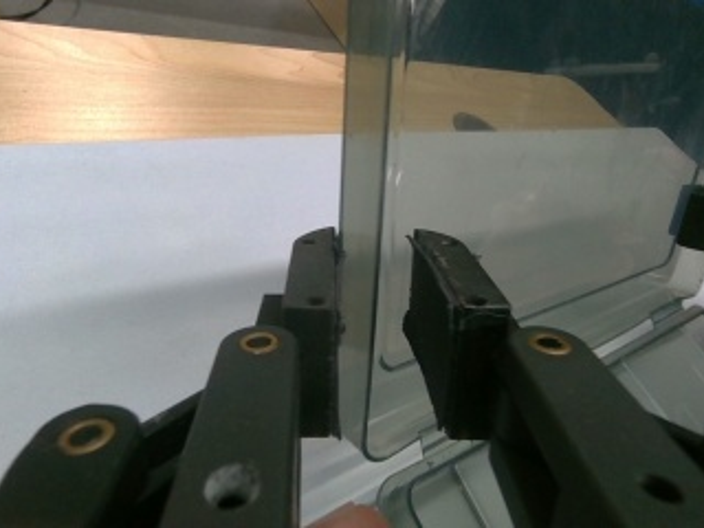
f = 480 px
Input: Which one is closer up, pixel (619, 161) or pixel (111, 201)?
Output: Pixel (111, 201) is the nearer one.
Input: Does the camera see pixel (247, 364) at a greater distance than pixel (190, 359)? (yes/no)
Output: No.
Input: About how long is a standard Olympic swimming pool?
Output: An Olympic swimming pool is 50 metres long.
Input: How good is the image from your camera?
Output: Fairly well lit, slightly soft and grainy
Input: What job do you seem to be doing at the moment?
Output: I seem to be opening or closing the clear lid of a plastic container.
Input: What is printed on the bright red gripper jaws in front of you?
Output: The gripper jaws are black rather than red, and I can't see any printing on them.
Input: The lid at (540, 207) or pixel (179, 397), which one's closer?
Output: Pixel (179, 397), by the look of it.
